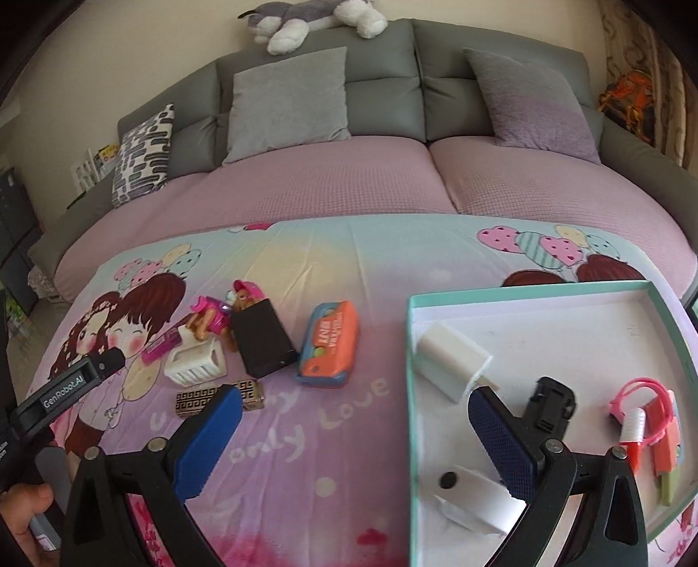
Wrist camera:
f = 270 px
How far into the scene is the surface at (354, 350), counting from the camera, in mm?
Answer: Approximately 204 millimetres
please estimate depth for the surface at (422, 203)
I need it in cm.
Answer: Approximately 41.7 centimetres
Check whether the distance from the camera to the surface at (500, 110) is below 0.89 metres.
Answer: Yes
